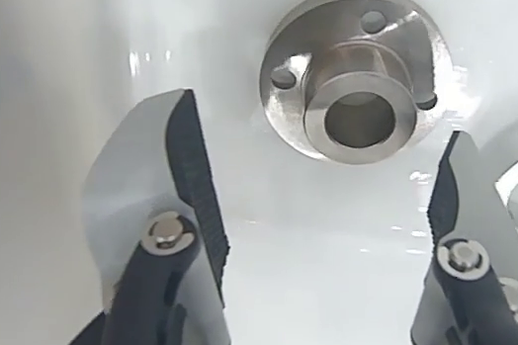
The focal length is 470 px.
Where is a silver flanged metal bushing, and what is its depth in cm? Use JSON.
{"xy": [357, 67], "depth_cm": 11.8}
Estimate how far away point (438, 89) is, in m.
0.138
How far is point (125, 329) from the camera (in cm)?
7.4
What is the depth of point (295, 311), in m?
0.217
